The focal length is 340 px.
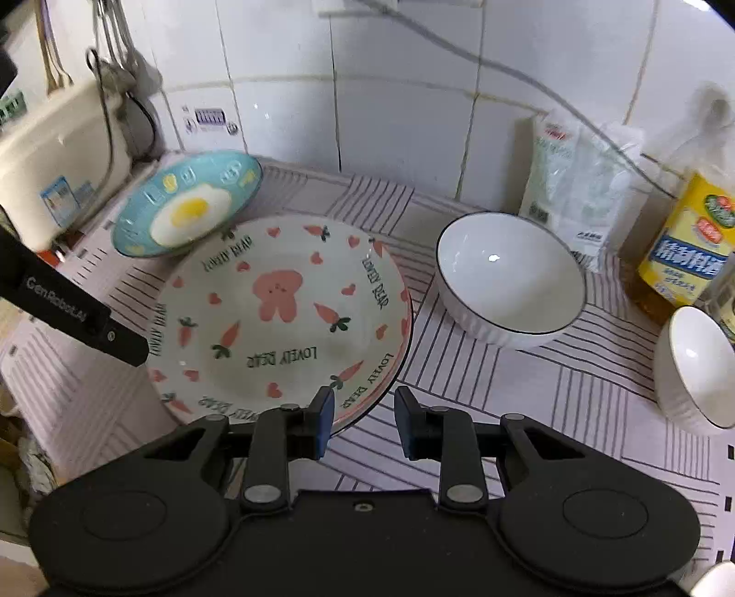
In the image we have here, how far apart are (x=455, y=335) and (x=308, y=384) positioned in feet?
0.401

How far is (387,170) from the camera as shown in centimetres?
38.5

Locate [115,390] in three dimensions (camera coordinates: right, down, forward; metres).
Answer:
(-0.223, 0.065, 0.244)

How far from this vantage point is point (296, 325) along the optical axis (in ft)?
0.854

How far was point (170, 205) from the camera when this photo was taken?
38.1 cm

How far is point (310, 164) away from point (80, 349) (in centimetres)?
36.3

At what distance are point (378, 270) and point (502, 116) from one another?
20.5 centimetres

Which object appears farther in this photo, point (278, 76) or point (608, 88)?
point (278, 76)

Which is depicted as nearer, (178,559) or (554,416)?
(178,559)

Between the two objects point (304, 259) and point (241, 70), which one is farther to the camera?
point (241, 70)

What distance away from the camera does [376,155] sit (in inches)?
14.76

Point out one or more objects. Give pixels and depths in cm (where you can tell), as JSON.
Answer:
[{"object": "grey cable", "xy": [483, 60]}, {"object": "small printed sticker", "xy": [209, 117], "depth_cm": 40.6}]

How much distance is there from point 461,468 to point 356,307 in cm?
20.3

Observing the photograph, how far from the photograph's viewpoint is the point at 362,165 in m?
0.393

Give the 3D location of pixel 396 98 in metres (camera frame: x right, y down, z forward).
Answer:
(0.035, -0.231, 0.306)

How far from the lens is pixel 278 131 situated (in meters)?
0.394

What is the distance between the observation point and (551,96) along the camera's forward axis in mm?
233

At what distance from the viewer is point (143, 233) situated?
35.3 cm
